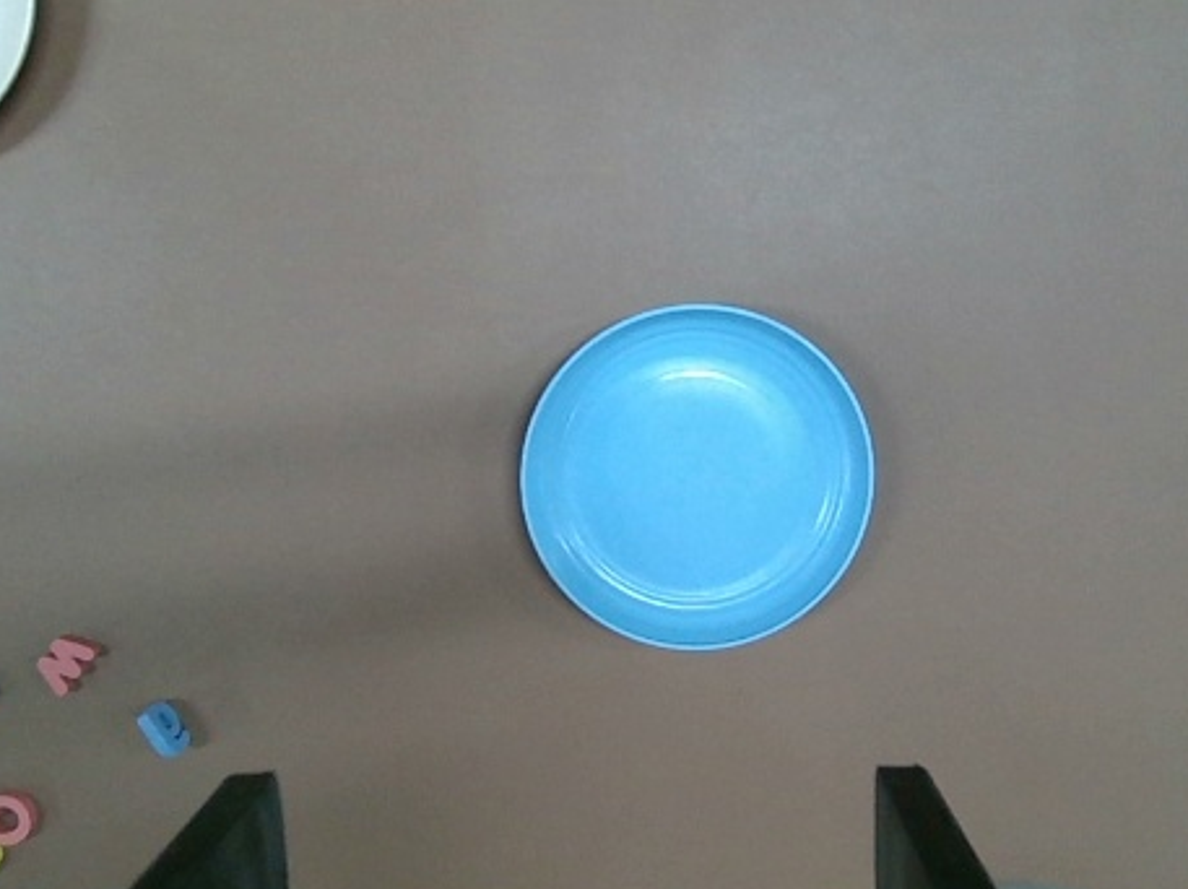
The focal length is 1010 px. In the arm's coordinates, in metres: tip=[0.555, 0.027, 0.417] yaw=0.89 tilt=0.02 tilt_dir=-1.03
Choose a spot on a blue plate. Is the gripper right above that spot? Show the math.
Blue plate: pixel (697, 458)
Where the gripper would land: (626, 424)
Gap right in the image ≈ 0.041 m
Gap up in the image ≈ -0.021 m
Image right, in the arm's axes = (cos(yaw), sin(yaw)) = (cos(0.89), sin(0.89)) = (0.629, 0.777)
Image up, in the arm's axes = (-sin(yaw), cos(yaw)) = (-0.777, 0.629)
Move = gap right × image right + gap up × image up = 0.041 × (0.629, 0.777) + (-0.021) × (-0.777, 0.629) = (0.042, 0.019) m
Target = tip + move = (0.555, 0.027) + (0.042, 0.019) = (0.597, 0.046) m
Length of the move = √(0.042² + 0.019²) = 0.046 m
Lined up (within 0.02 m)? 0.046 ≥ 0.02, so no
